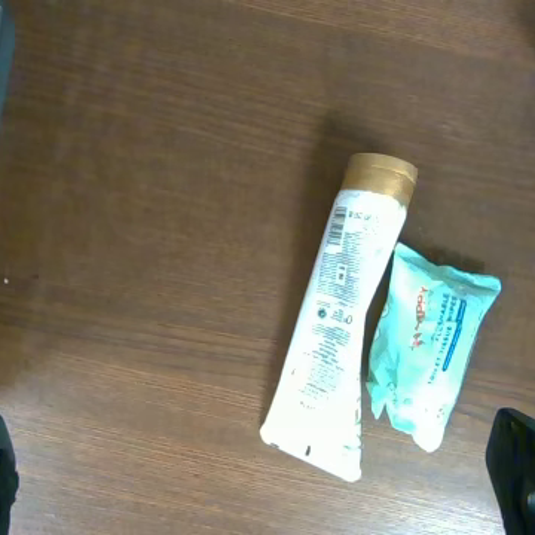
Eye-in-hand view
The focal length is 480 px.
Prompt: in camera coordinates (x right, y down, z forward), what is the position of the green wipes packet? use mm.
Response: (125, 19, 320)

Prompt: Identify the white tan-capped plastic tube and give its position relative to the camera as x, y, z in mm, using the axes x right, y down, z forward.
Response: (40, 100, 324)

